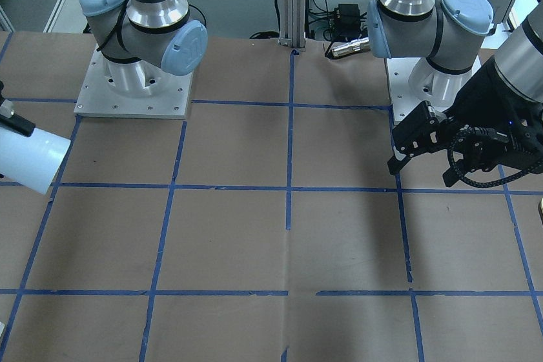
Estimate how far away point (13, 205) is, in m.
0.913
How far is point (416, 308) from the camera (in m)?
0.851
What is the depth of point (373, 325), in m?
0.831
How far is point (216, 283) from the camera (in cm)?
85.6
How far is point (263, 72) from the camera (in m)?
1.141
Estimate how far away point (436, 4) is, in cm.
92.3
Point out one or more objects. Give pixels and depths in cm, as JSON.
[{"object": "aluminium frame post", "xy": [292, 3], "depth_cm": 109.3}]
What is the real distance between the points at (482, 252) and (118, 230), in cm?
73.5
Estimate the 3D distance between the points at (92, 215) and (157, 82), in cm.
36.1
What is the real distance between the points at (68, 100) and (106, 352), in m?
0.632
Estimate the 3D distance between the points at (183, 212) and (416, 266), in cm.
48.8
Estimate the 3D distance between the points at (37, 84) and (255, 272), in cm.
74.8
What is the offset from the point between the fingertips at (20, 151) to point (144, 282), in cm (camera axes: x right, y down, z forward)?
1.8, 19.3, 31.8
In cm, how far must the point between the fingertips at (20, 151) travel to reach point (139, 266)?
37.3
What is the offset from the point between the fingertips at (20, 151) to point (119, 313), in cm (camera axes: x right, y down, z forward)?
-1.4, 24.7, 28.9
